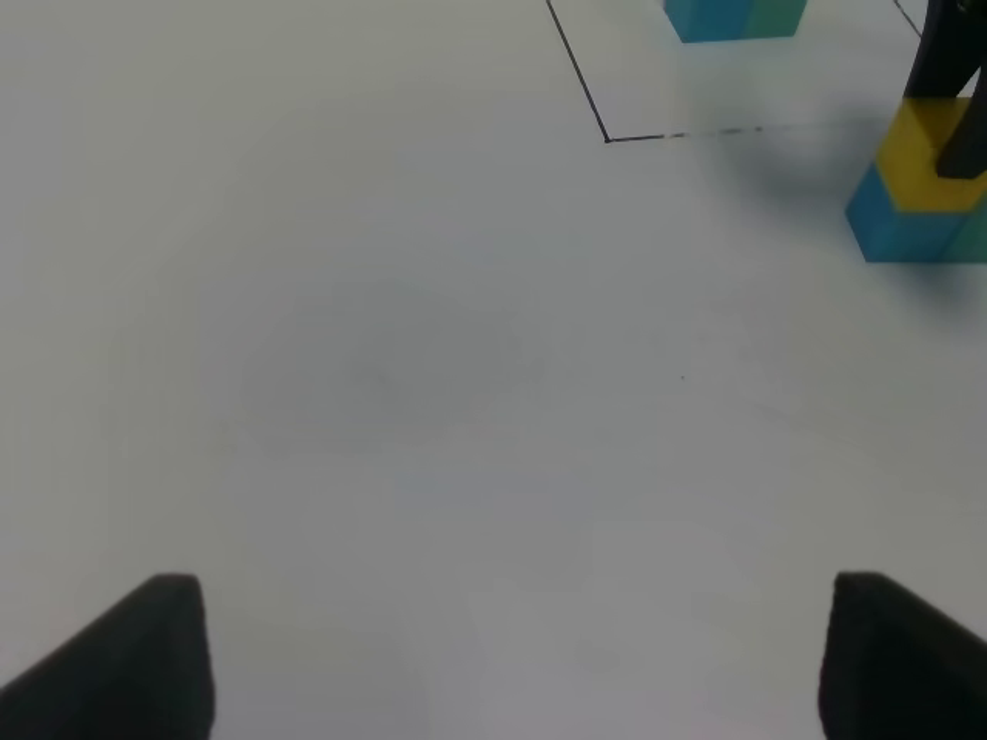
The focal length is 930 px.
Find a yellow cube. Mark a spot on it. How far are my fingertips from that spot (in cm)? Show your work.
Where the fingertips would meet: at (527, 603), depth ≈ 12.4 cm
Yellow cube: at (922, 124), depth ≈ 45.7 cm
Forward = object depth − fingertip depth = 45.7 − 12.4 = 33.3 cm
Right of the fingertips ≈ 20.0 cm
Down from the fingertips ≈ -15.2 cm
Straight-line distance = √(forward² + right² + down²) = √(33.3² + 20.0² + (-15.2)²) = 41.7 cm
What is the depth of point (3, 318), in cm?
42.5
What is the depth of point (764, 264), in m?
0.494
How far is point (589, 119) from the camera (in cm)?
55.5
